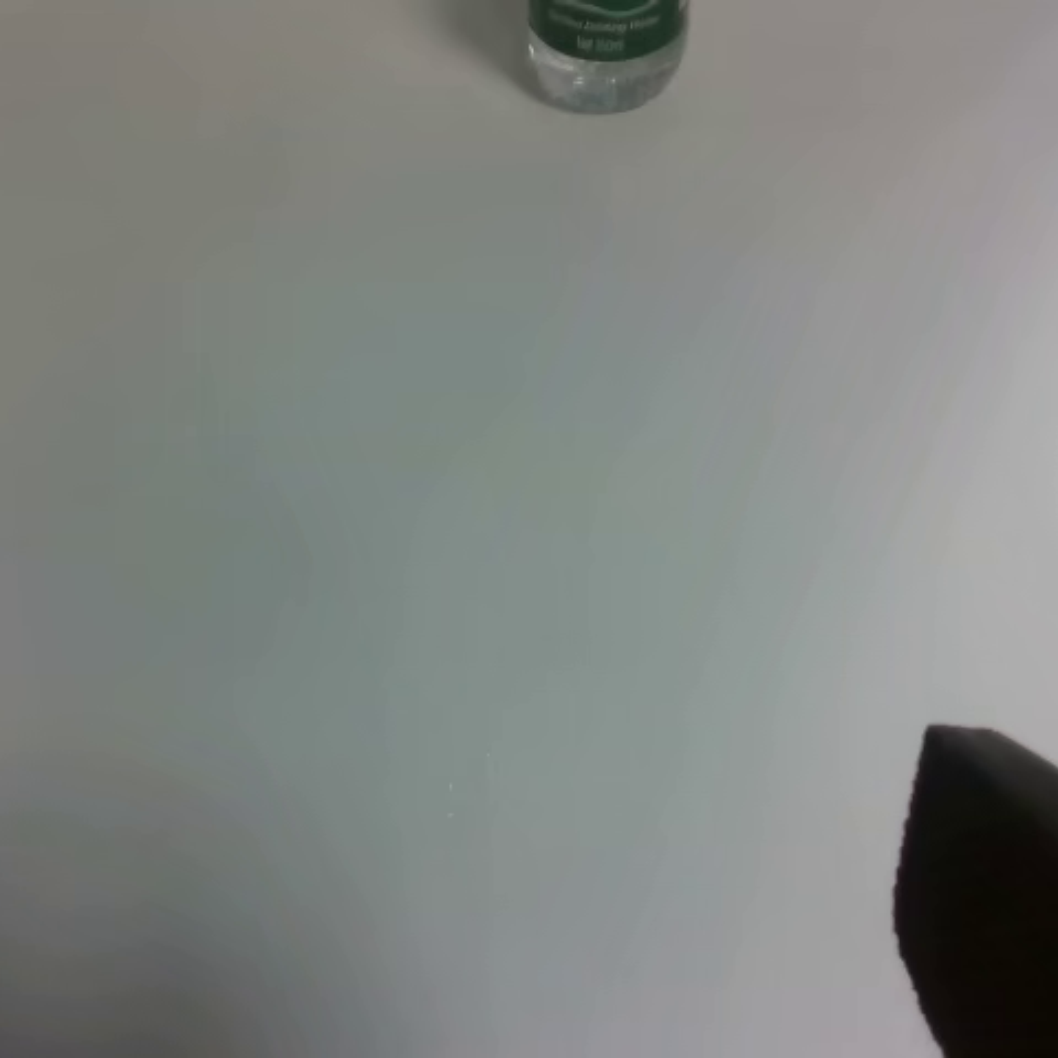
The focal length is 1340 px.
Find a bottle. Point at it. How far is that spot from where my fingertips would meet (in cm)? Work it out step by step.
Where the fingertips would meet: at (429, 862), depth ≈ 12.0 cm
Bottle: at (605, 56), depth ≈ 49.6 cm
Ahead = object depth - fingertip depth = 49.6 - 12.0 = 37.6 cm
Right of the fingertips ≈ 7.2 cm
Down from the fingertips ≈ -20.3 cm
Distance = √(ahead² + right² + down²) = √(37.6² + 7.2² + (-20.3)²) = 43.3 cm
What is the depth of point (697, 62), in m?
0.538
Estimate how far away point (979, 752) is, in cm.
11.3
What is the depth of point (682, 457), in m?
0.414
